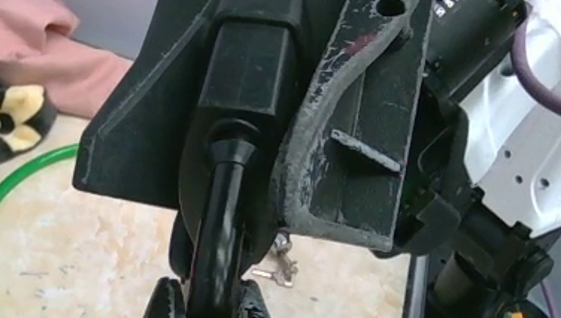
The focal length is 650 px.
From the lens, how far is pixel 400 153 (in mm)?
184

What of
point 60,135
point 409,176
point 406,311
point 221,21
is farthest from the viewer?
point 60,135

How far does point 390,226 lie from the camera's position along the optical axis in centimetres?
18.2

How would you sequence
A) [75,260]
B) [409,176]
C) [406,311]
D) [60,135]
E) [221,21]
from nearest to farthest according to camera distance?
[221,21] < [409,176] < [75,260] < [406,311] < [60,135]

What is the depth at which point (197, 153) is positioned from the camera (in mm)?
139

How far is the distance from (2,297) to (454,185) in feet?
1.283

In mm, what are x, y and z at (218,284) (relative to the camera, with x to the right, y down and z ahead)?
(-12, 24, 120)

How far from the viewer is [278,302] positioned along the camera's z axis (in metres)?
0.607

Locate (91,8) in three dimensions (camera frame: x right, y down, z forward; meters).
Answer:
(-0.267, -0.212, 0.904)

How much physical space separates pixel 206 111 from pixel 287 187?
0.082 feet

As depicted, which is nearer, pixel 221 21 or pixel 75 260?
pixel 221 21

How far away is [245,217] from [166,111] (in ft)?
0.133

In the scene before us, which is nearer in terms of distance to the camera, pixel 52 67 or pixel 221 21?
pixel 221 21

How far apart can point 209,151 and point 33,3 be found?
0.672 metres

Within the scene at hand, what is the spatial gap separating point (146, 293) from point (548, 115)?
0.353 m

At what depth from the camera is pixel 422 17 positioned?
0.630 feet

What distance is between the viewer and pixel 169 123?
15.5 centimetres

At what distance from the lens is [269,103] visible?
0.135 m

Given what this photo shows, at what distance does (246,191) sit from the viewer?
0.419 feet

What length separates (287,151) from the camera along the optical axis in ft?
0.423

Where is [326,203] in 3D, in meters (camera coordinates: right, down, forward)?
(0.011, 0.012, 0.172)

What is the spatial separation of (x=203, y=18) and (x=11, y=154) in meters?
0.544

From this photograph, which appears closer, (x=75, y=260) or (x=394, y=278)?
(x=75, y=260)
